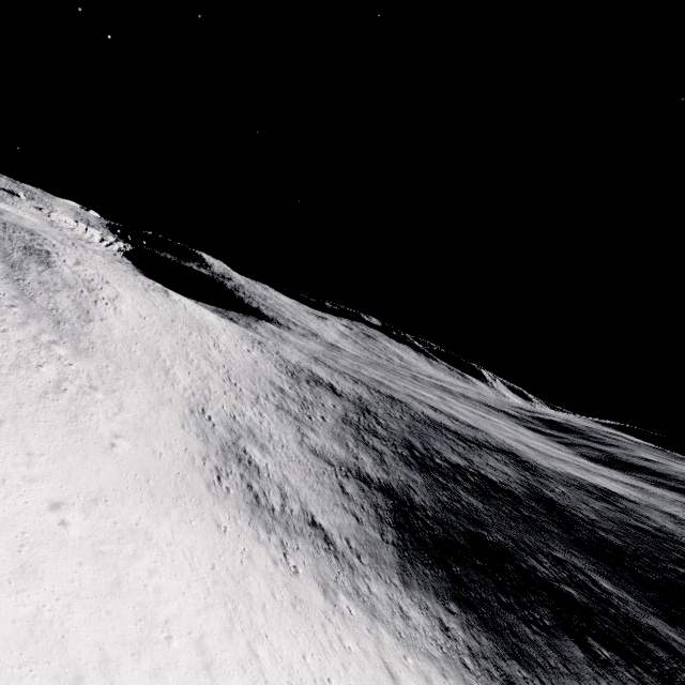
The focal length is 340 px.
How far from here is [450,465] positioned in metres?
57.4

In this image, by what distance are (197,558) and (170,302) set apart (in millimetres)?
42879

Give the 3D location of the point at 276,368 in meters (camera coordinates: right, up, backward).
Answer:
(-12.21, -4.86, -63.53)

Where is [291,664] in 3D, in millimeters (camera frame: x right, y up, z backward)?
(-2366, -14966, -15938)

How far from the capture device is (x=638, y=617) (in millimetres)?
34750

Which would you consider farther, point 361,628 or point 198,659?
point 361,628

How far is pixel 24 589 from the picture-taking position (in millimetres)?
10195

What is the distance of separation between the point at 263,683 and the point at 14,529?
433 inches

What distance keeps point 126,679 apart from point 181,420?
2271 cm

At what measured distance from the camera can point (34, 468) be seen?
15.6 m

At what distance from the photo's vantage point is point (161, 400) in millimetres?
30875

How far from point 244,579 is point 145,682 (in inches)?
416

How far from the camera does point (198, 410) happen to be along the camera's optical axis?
3409 centimetres

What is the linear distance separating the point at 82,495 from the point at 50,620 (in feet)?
25.3

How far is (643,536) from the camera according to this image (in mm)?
51812

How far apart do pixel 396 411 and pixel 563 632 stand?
46495 millimetres

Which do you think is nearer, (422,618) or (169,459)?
(169,459)

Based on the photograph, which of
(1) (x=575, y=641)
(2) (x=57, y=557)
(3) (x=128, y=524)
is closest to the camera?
(2) (x=57, y=557)

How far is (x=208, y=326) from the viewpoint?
57.5 metres

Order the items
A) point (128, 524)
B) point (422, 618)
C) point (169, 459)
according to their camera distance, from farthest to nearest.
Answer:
point (422, 618)
point (169, 459)
point (128, 524)

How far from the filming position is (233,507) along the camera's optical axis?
26.2m

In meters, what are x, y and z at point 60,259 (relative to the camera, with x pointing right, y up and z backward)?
(-30.78, 9.05, -37.38)
